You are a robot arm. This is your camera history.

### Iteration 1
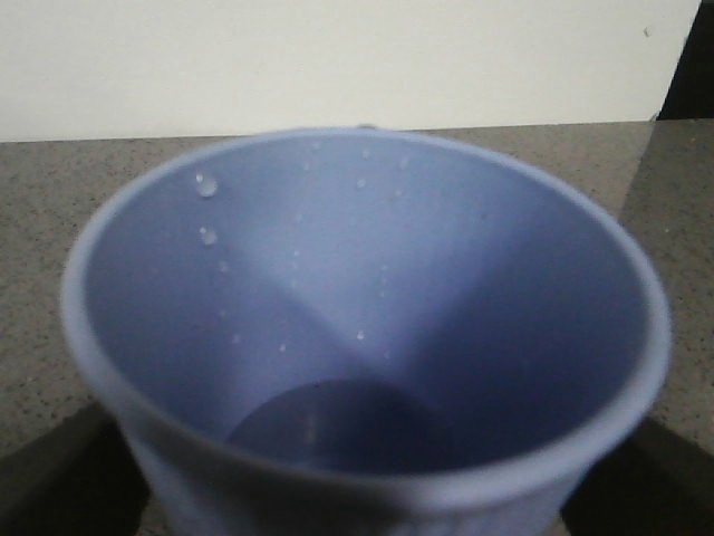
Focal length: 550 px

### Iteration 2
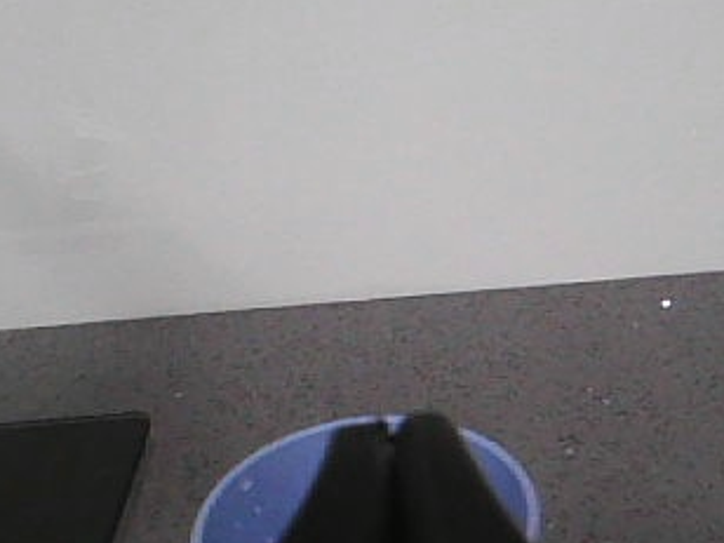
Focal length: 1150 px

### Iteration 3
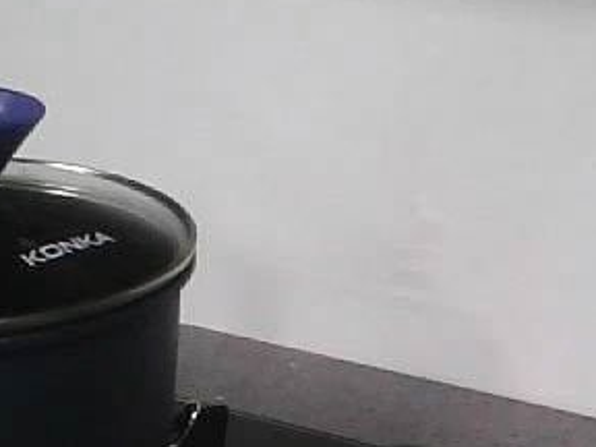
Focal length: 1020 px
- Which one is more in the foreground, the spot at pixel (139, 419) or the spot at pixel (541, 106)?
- It looks like the spot at pixel (139, 419) is nearer.
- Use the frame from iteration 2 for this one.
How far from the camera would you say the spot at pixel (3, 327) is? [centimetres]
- Looks like 61.9 cm.
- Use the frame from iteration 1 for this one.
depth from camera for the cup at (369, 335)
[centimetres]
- 13.4 cm.
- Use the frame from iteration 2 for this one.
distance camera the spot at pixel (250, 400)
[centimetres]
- That's 53.2 cm.
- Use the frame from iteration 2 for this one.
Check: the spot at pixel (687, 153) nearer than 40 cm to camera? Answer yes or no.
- No.
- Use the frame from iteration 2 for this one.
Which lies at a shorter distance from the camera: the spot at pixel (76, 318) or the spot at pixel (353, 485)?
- The spot at pixel (353, 485), I think.
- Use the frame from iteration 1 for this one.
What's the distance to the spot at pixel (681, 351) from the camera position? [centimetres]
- About 23.2 cm from the camera.
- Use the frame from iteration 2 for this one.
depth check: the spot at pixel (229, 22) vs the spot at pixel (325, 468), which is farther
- The spot at pixel (229, 22) is deeper.
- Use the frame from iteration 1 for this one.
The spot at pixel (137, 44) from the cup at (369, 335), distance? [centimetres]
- Close to 26.7 cm.
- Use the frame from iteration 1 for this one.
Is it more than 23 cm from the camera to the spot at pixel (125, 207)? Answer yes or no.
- No.
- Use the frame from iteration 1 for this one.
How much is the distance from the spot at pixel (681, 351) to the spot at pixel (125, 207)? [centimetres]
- It comes to 22.8 cm.
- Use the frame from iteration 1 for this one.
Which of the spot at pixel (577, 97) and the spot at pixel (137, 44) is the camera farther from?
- That would be the spot at pixel (577, 97).
